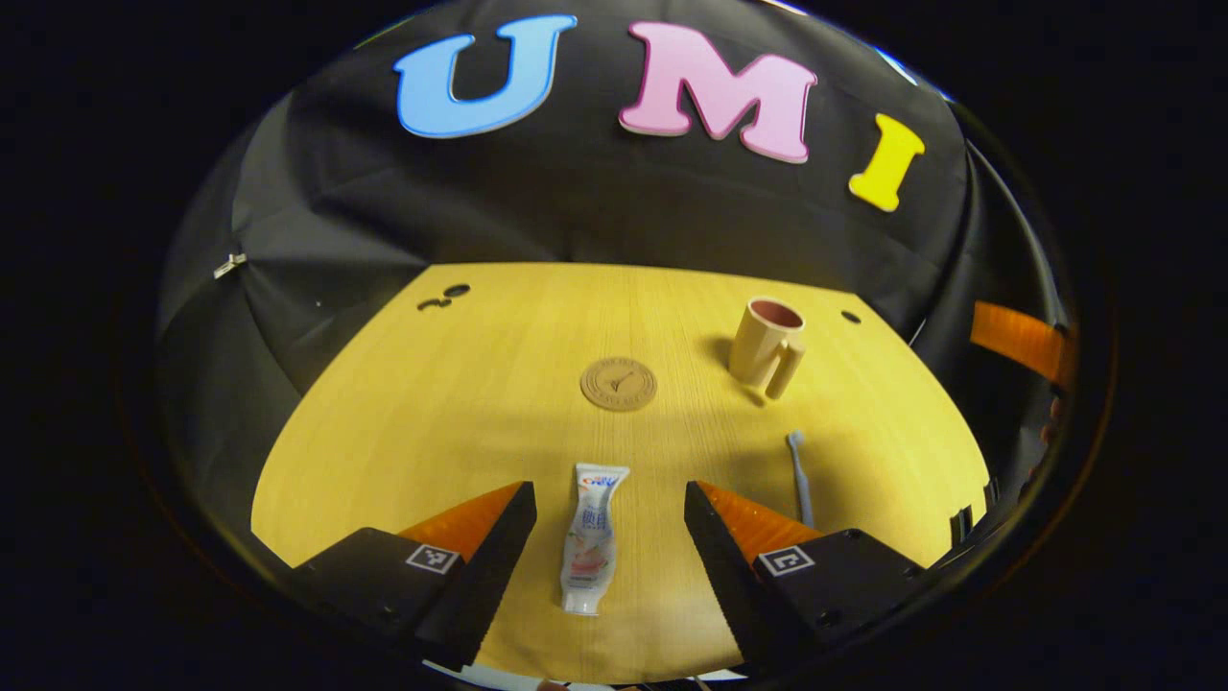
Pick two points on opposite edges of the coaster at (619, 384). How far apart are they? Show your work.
Real span ≈ 8.9 cm
Opposite edges: (580, 384), (656, 384)
Span in pixels = 656 - 580 = 76 px
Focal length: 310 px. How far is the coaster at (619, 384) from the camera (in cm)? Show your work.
Distance from the camera = focal length × real span / span in pixels = 310 × 8.9 / 76 = 36.3 cm
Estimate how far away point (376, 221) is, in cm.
45.2
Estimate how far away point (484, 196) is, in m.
0.47
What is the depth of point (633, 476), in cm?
25.7
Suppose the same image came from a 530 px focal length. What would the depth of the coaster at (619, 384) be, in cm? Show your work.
Distance from the camera = focal length × real span / span in pixels = 530 × 8.9 / 76 = 62.1 cm
